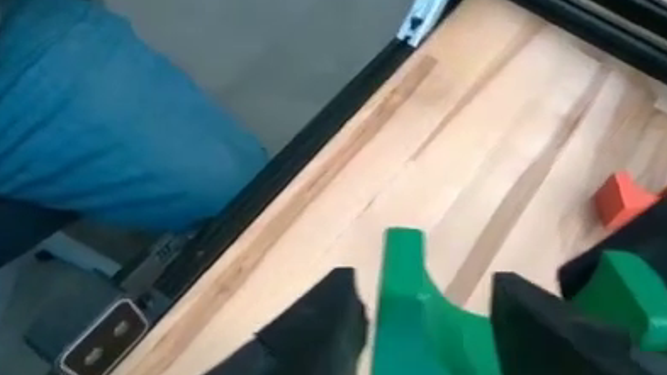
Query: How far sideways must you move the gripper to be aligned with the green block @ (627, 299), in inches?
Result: Right: 1.6in
